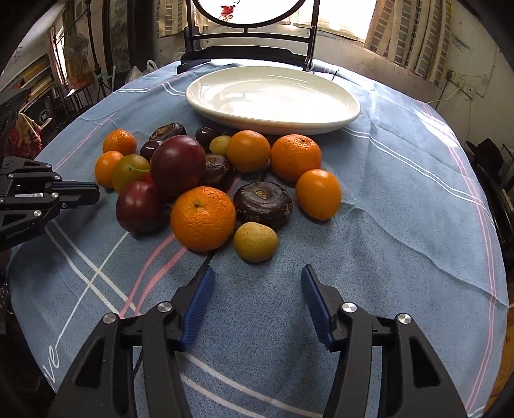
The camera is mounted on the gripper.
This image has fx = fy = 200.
How wide does the big mandarin at [202, 219] measure in cm? Number only.
=> 4.3
Quick check: how far is the blue striped cloth at [409, 241] from the big mandarin at [202, 219] in cm? Number only.
=> 17.3
In this picture, how far from the camera is the big mandarin at [202, 219] in cm? Number only.
=> 11.4
